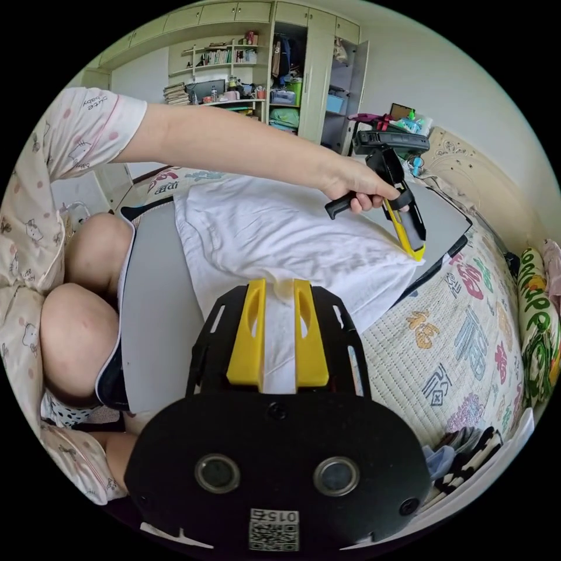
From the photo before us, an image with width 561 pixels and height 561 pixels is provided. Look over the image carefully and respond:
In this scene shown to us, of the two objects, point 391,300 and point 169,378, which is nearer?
point 169,378

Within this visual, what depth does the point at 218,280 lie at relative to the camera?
1.089 feet

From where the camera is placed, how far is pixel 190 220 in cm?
44.2

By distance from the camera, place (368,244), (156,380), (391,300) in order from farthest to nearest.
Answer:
1. (368,244)
2. (391,300)
3. (156,380)

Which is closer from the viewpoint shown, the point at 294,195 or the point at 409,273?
the point at 409,273

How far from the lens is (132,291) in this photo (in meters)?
0.31

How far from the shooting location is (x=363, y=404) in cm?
4.5

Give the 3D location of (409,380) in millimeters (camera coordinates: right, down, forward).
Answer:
(267, 195, 246)

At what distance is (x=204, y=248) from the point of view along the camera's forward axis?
38.1 centimetres

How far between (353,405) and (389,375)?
0.32 meters

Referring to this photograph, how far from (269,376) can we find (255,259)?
23.9 cm

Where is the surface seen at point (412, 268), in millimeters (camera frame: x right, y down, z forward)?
(370, -49, 377)

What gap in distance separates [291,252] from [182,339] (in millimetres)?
294

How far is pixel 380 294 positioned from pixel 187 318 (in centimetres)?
40.7

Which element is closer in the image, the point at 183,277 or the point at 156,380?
the point at 156,380

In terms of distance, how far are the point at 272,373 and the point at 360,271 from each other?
275 mm

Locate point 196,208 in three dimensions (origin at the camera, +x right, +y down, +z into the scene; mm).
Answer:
(-278, -256, 470)

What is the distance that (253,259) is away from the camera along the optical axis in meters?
0.36

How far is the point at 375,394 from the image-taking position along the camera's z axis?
24.1 centimetres

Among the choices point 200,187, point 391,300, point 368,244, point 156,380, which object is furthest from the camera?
point 200,187

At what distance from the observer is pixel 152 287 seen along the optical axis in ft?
1.06

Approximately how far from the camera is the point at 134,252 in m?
0.38

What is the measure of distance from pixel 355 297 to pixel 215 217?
43.3cm
